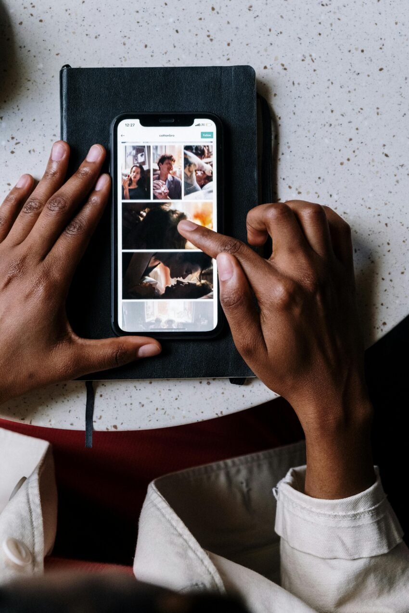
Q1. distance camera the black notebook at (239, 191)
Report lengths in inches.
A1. 16.1in

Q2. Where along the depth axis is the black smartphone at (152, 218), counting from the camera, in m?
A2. 0.401m

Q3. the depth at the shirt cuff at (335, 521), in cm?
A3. 38.4cm

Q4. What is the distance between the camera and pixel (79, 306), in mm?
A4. 402mm

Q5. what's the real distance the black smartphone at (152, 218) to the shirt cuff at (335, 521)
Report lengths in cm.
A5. 22.9cm

